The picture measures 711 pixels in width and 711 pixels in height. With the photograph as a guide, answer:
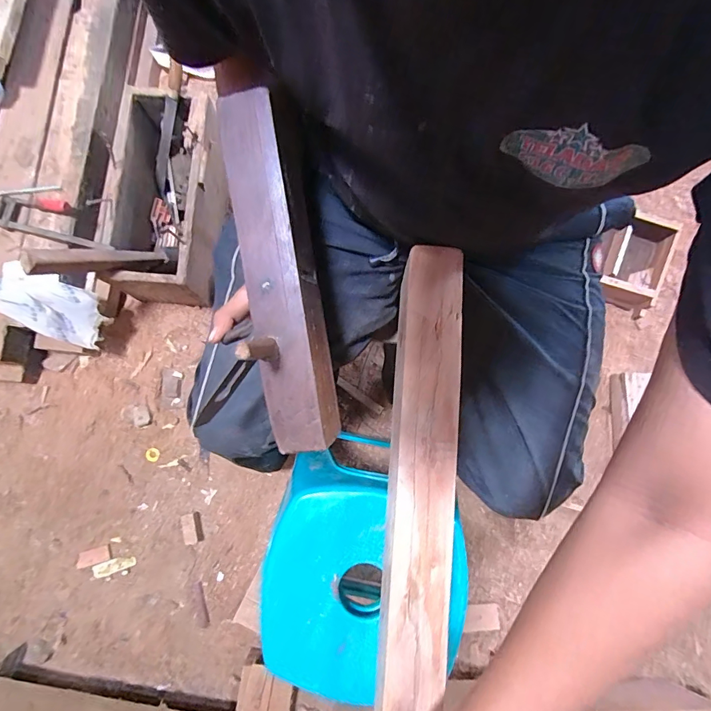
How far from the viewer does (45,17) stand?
96.3 centimetres

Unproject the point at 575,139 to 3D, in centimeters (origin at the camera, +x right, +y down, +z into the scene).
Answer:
(12.7, -12.5, 24.0)

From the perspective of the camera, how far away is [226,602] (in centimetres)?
92.7

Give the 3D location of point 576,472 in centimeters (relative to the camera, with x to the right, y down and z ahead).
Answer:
(28.8, 15.4, 53.9)

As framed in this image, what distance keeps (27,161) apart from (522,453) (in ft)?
3.981

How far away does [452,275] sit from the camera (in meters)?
0.423

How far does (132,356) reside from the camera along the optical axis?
1014mm

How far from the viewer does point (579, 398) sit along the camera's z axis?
509 mm

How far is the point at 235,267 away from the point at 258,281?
6.30 inches

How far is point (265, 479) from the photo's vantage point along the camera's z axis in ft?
3.217

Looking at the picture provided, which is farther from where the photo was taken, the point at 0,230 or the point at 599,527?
the point at 0,230

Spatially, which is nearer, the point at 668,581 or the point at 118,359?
the point at 668,581

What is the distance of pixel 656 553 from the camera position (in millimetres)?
260

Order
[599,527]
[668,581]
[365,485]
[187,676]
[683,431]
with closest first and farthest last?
[683,431] < [668,581] < [599,527] < [365,485] < [187,676]

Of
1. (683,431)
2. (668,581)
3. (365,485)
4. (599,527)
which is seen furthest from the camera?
(365,485)

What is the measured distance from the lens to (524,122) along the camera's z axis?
24.3cm

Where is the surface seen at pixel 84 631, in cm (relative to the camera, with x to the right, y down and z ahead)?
(-61.4, 62.5, 90.9)

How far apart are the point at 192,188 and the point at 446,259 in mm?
681

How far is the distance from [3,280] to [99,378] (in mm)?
291

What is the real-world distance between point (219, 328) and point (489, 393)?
1.114 ft

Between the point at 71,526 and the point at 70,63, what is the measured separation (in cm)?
111.9

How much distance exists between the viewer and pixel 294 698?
0.867m

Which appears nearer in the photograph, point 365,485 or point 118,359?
point 365,485
